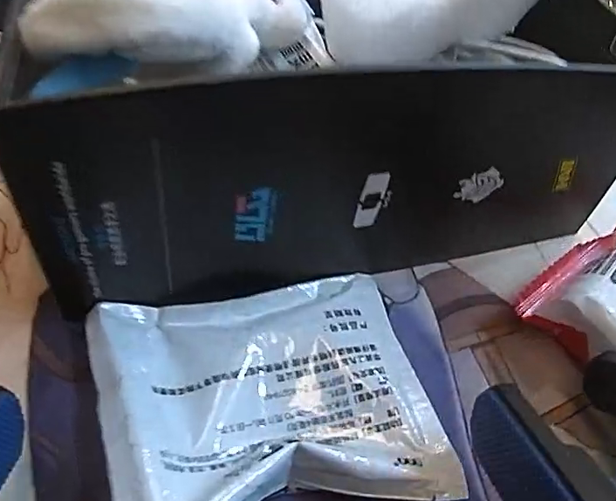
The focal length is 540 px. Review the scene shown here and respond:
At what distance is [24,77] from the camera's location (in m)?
0.091

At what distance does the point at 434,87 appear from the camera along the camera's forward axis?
0.104 meters

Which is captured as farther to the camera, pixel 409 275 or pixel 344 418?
pixel 409 275

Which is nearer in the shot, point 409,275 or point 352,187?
point 352,187

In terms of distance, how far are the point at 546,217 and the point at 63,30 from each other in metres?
0.149

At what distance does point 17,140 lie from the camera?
0.083 metres

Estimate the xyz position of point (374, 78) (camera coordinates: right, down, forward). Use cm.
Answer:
(1.3, -3.2, 9.7)

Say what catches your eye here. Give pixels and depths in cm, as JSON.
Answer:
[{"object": "silvery white pouch", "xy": [270, 413], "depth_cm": 12.3}, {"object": "white plush toy", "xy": [157, 11], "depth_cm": 8.5}, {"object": "box", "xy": [340, 177], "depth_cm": 11.8}]

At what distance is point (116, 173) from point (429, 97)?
0.212ft

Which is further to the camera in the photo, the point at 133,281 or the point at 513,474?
the point at 133,281

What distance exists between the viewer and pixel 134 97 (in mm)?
85

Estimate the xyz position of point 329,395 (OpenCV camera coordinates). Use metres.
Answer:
(0.006, 0.036, 0.129)

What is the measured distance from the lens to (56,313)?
0.447 ft

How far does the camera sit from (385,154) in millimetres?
116

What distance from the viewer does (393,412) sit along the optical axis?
0.419 ft

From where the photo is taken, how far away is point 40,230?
0.103 metres

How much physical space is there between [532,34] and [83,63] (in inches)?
6.29

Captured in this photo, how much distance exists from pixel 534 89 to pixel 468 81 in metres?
0.020
